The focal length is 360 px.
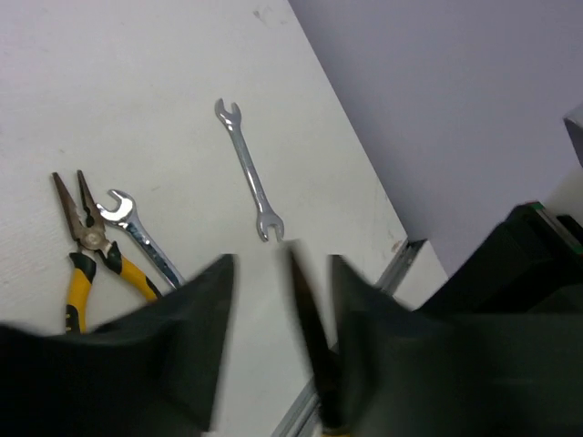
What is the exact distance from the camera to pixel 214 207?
383 mm

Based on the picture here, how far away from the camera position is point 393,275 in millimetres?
585

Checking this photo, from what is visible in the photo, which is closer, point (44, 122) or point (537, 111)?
point (44, 122)

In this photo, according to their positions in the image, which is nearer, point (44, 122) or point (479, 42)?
point (44, 122)

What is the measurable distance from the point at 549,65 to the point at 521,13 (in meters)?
0.08

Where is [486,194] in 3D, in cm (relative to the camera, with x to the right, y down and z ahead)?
(33.0, -5.0, 60.4)

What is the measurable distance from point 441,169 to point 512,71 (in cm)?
18.1

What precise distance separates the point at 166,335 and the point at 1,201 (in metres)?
0.26

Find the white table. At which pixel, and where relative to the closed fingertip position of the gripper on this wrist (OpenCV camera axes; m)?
(137, 91), offset (-0.151, -0.149, 0.204)

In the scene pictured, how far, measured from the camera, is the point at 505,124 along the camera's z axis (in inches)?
21.46

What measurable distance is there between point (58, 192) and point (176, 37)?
0.768ft

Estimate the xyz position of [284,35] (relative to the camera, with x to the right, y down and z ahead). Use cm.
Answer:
(-1.5, -29.9, 56.0)

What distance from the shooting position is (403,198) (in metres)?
0.69

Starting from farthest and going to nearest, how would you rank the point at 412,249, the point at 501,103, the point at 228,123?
the point at 412,249
the point at 501,103
the point at 228,123

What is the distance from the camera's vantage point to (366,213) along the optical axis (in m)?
0.59

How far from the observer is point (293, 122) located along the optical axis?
51.5 centimetres

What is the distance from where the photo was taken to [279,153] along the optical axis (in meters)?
0.48

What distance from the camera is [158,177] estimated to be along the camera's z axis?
346 mm
